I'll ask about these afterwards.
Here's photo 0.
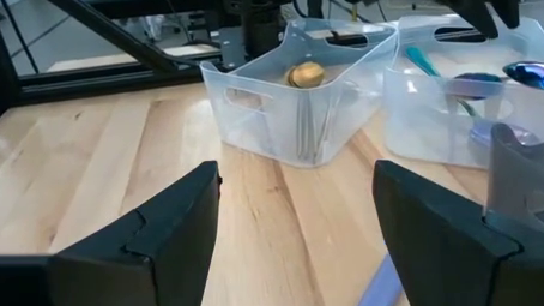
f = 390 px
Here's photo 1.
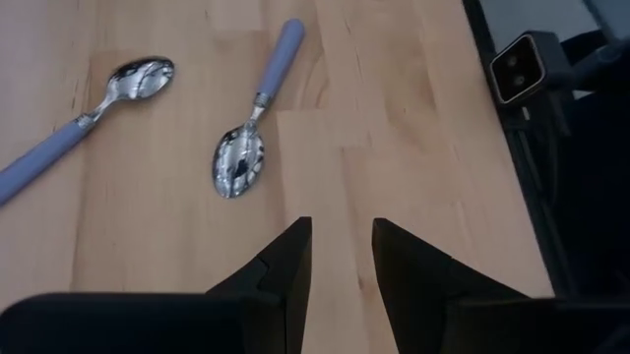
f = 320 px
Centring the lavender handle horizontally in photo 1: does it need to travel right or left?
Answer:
right
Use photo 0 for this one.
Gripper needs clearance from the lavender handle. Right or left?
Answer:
left
